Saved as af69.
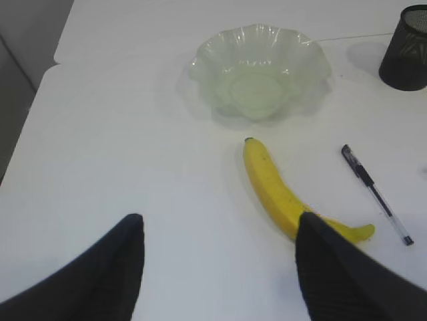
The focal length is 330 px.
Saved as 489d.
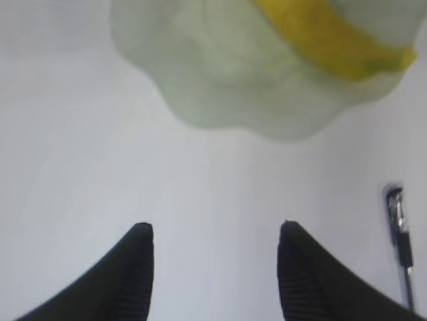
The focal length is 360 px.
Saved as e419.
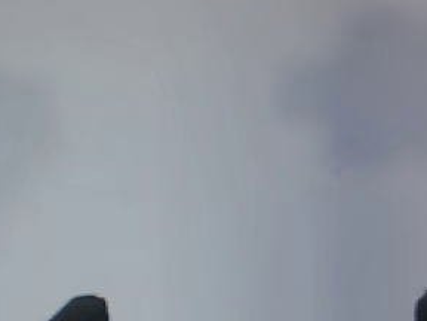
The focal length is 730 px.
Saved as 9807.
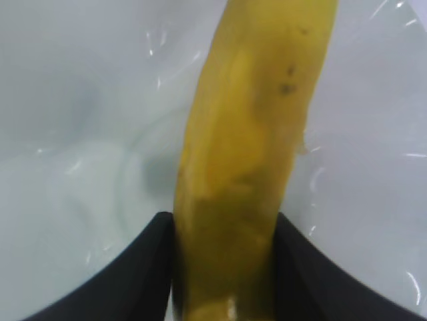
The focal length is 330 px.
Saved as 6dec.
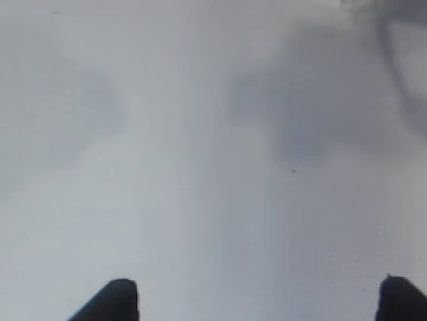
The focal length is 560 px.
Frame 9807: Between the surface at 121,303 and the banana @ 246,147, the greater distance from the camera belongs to the banana @ 246,147.
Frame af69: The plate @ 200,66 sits 55 cm from the camera.
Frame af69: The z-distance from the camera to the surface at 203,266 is 38 cm.
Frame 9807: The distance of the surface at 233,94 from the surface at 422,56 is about 10 cm.
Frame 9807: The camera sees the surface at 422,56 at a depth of 14 cm.
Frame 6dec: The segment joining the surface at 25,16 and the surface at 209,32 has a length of 8 cm.
